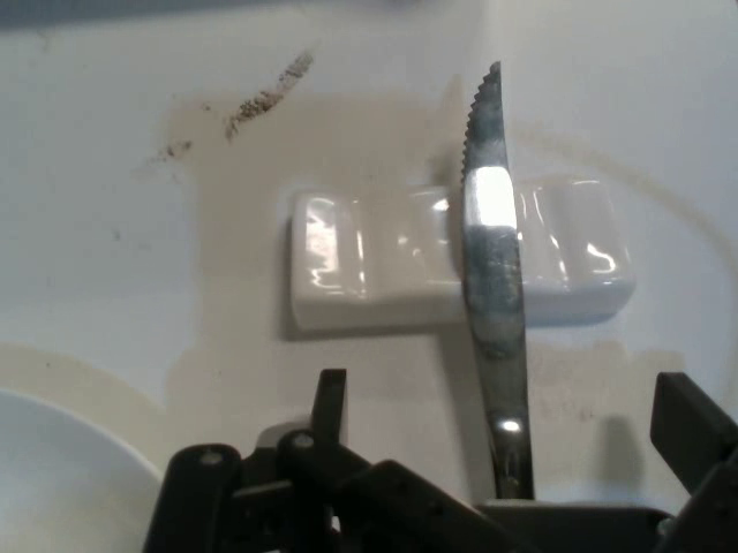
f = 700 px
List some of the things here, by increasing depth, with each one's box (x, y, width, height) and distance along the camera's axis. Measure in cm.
1. white bowl: [0, 391, 159, 162]; 18.8 cm
2. silver table knife: [462, 62, 72, 437]; 20.4 cm

